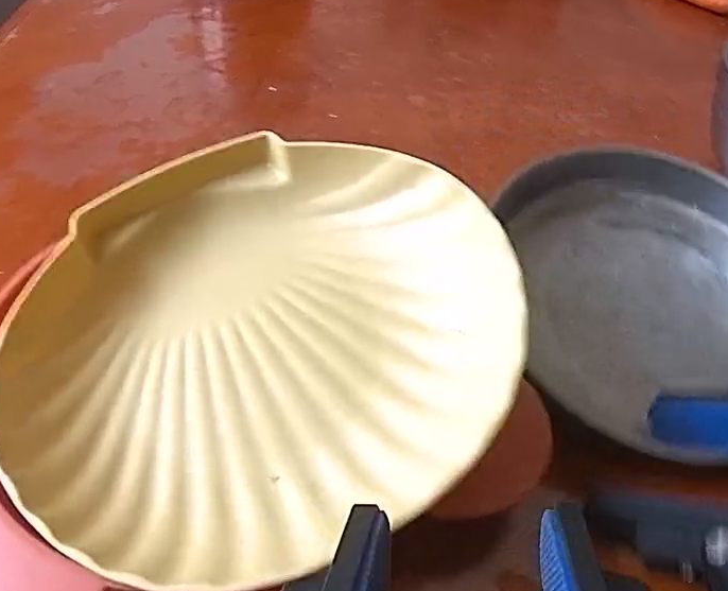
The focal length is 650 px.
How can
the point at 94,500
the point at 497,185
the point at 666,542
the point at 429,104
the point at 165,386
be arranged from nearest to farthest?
the point at 666,542
the point at 94,500
the point at 165,386
the point at 497,185
the point at 429,104

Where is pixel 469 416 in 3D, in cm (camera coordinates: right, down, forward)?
(2.5, 2.9, 15.2)

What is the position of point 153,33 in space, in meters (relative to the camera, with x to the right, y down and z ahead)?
(-0.133, -0.160, 0.364)

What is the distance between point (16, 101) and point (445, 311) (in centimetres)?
28.5

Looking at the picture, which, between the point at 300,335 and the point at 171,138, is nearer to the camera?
the point at 300,335

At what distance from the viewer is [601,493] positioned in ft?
0.536

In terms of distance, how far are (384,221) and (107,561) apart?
128mm

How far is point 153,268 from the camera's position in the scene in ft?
0.682

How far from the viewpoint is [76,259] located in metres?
0.195

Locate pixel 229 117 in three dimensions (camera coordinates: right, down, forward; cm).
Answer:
(-6.6, -8.5, 30.0)

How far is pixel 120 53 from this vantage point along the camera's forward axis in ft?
1.139

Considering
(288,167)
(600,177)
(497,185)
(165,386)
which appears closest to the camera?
(165,386)

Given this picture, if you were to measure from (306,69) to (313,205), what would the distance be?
146mm

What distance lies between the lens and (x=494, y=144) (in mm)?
290

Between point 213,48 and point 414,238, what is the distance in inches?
8.63

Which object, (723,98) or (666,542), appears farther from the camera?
(723,98)

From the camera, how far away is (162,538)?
149 millimetres

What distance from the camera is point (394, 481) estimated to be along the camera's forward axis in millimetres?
152

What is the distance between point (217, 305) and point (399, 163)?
72mm

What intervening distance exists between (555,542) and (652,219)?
0.587ft

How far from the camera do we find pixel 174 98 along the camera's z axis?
0.313 m

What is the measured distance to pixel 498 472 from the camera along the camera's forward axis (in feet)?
0.504
